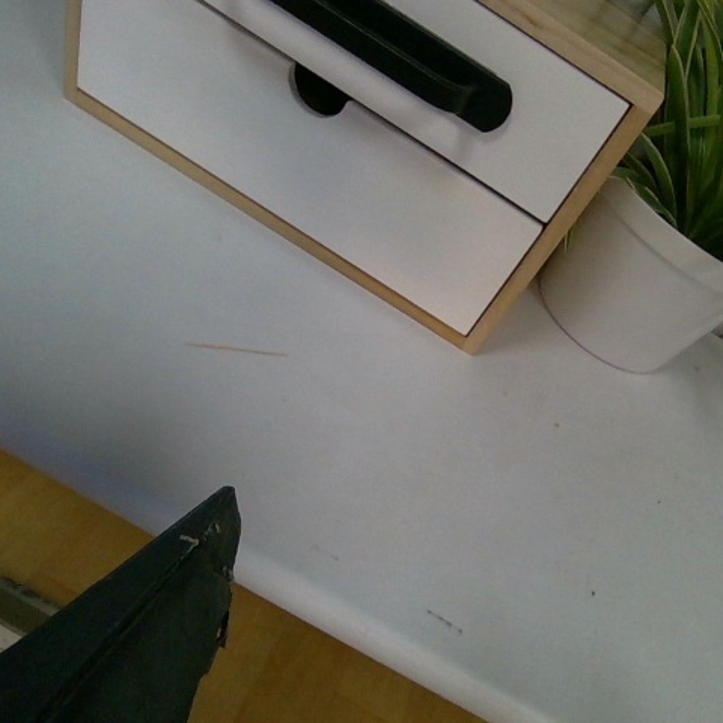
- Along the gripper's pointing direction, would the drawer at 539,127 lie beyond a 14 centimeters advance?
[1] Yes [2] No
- 1
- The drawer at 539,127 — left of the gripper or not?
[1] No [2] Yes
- 1
